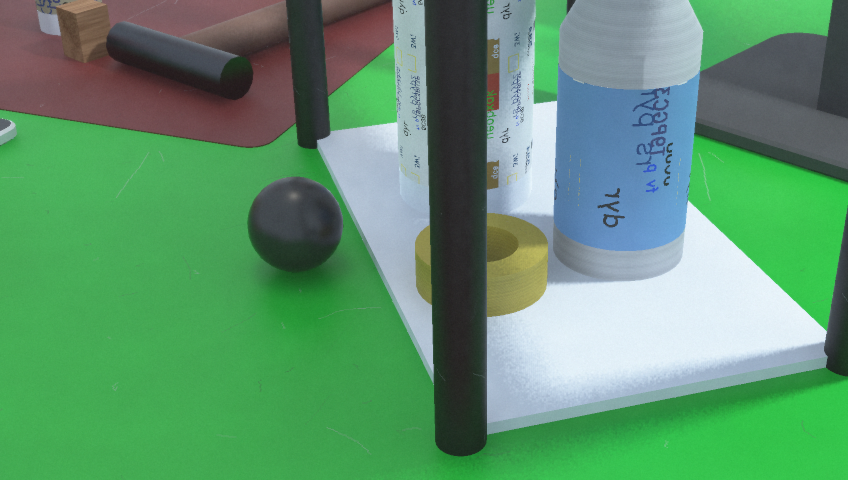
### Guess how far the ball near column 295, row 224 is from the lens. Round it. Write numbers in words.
Fifty-one centimetres

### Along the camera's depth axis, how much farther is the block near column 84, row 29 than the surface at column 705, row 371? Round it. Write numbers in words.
Thirty-two centimetres

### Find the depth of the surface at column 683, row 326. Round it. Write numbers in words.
Forty-eight centimetres

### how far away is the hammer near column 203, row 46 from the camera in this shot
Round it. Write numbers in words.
Seventy-three centimetres

